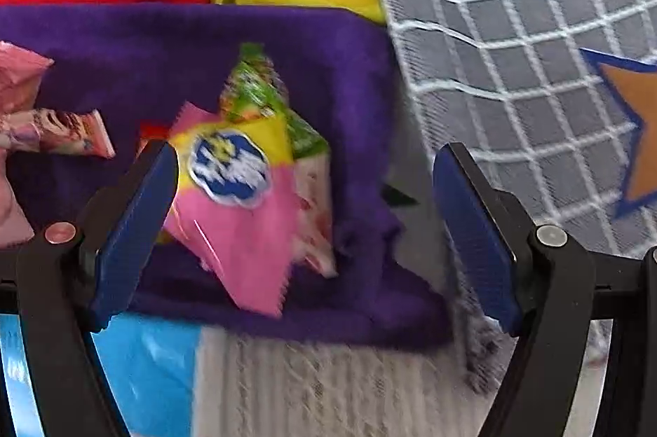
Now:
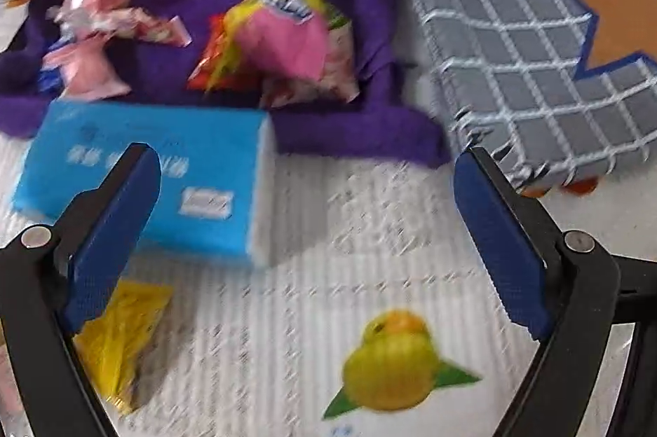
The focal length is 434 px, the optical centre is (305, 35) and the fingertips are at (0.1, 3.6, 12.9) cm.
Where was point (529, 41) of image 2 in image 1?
[563, 169]
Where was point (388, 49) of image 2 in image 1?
[379, 205]
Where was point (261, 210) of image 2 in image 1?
[206, 431]
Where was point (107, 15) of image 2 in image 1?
[4, 122]
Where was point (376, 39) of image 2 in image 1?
[363, 185]
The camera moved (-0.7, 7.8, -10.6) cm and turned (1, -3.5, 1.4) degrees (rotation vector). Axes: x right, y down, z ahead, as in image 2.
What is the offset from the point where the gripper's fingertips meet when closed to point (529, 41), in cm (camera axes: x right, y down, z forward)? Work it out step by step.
Match in image 1: (563, 169)
Lens distortion: too large to triangulate
Depth by eye: about 31.5 cm
Right of the camera: about 18.0 cm
Down from the camera: about 0.5 cm
From the fingertips = (right, down, depth) - fingertips = (18.0, 0.5, 31.5) - (0.1, 3.6, 12.9) = (17.9, -3.1, 18.6) cm
Between the fingers? no
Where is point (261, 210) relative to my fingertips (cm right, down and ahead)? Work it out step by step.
Match in image 1: (206, 431)
Lens distortion: too large to triangulate
Depth by eye: about 22.2 cm
Right of the camera: about -2.4 cm
Down from the camera: about 9.5 cm
From the fingertips = (right, down, depth) - fingertips = (-2.4, 9.5, 22.2) - (0.1, 3.6, 12.9) = (-2.5, 5.9, 9.3) cm
Between the fingers? no
